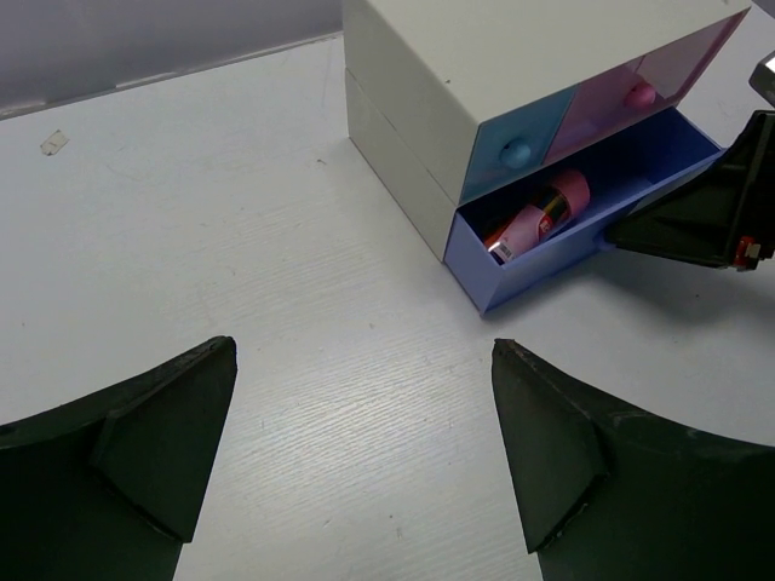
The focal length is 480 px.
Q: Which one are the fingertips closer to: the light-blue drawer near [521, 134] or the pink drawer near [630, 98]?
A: light-blue drawer
